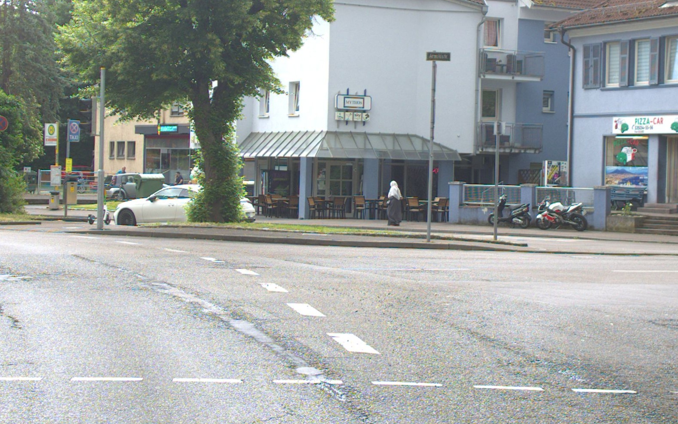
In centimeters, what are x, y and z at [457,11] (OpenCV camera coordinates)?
(463, -780, 5812)

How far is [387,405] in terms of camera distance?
9.59 meters

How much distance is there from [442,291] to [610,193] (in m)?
29.9

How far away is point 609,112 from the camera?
53.7m

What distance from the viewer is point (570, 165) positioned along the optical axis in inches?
2112

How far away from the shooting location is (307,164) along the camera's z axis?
63419mm

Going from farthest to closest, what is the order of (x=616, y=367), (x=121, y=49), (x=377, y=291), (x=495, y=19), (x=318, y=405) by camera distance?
(x=495, y=19)
(x=121, y=49)
(x=377, y=291)
(x=616, y=367)
(x=318, y=405)

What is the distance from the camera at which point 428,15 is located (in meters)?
58.0

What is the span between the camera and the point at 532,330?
15032 millimetres

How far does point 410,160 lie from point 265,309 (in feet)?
164

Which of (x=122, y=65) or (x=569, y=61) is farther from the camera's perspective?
(x=569, y=61)

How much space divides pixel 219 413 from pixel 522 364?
12.3 feet

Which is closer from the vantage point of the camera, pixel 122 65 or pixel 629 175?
pixel 122 65

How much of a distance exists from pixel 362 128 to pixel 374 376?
46.0 meters

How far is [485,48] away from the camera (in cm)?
5832

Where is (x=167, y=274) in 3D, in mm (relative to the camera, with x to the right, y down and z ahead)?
(-2422, 874, 20922)

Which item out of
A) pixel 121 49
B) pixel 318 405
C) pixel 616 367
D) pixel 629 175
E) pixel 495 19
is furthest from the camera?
pixel 495 19

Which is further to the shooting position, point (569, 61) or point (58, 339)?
point (569, 61)

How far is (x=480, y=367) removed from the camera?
38.8 ft

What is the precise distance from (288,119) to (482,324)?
45540 mm

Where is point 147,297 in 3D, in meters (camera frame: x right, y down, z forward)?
(-2.23, 0.98, 17.27)

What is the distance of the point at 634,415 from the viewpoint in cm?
971

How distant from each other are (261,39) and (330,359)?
2721 cm
